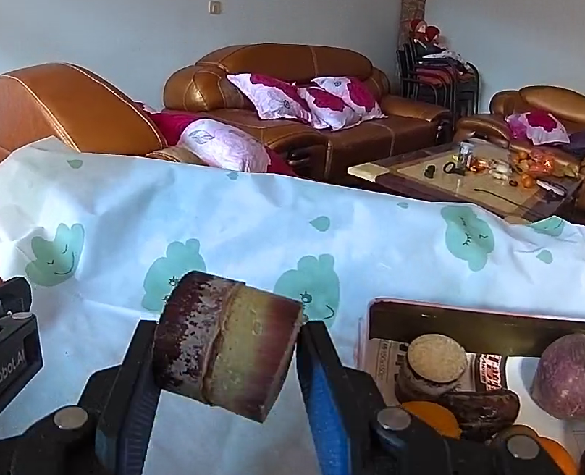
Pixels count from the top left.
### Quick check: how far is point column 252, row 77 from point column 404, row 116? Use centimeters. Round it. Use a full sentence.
The distance separating point column 252, row 77 and point column 404, row 116 is roughly 135 centimeters.

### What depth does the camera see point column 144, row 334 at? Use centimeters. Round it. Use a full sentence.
Point column 144, row 334 is at a depth of 11 centimeters.

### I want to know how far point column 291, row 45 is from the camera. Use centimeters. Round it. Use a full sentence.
Point column 291, row 45 sits 296 centimeters from the camera.

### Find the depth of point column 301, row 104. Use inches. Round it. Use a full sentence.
Looking through the camera, point column 301, row 104 is about 97 inches away.

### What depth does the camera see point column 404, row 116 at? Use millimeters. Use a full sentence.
The z-distance from the camera to point column 404, row 116 is 3242 millimeters.

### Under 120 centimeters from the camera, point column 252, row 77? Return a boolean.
False

